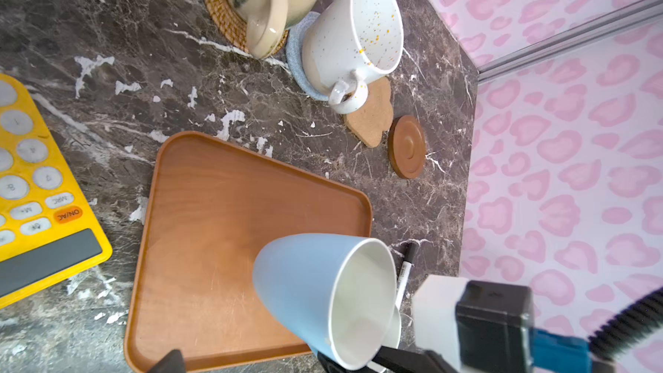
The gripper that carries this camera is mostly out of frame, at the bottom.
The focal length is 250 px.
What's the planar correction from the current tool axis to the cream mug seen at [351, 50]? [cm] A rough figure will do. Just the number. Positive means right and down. (+6, -12)
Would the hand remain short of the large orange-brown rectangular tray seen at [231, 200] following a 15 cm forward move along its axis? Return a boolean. True
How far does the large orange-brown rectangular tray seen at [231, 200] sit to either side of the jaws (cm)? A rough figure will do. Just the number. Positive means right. -7
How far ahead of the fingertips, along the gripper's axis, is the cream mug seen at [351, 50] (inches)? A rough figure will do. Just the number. 10
